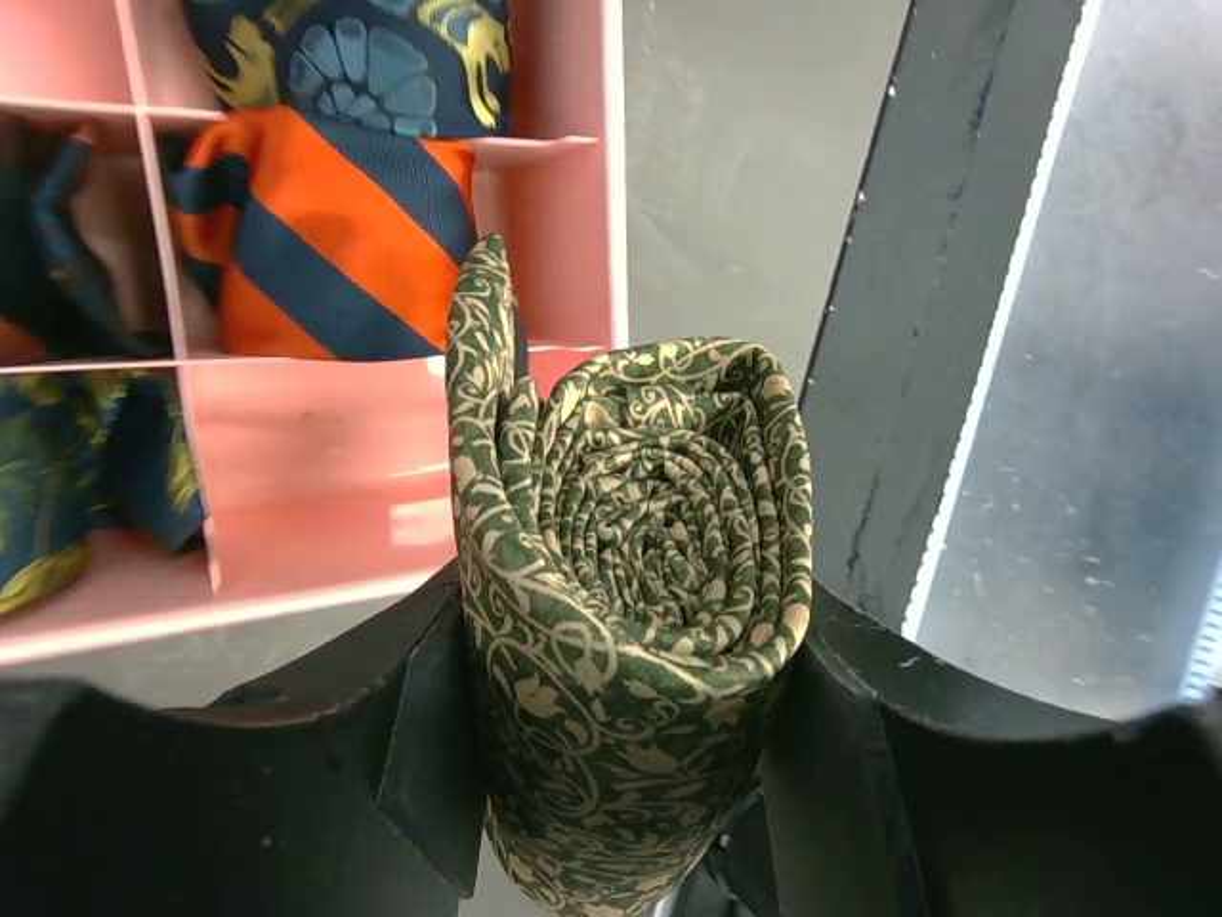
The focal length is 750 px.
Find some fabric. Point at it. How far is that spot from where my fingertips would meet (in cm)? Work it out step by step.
Where the fingertips would meet: at (625, 556), depth: about 14.9 cm
Fabric: at (634, 505), depth: about 11.5 cm
Ahead = object depth - fingertip depth = 11.5 - 14.9 = -3.4 cm
Right of the fingertips: about 0.1 cm
Down from the fingertips: about -1.2 cm
Total distance = sqrt(ahead^2 + right^2 + down^2) = sqrt((-3.4)^2 + 0.1^2 + (-1.2)^2) = 3.6 cm
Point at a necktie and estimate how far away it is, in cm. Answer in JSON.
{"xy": [96, 457], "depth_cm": 20.2}
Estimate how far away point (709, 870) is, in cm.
38.2
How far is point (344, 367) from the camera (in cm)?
26.8
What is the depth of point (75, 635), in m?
0.170
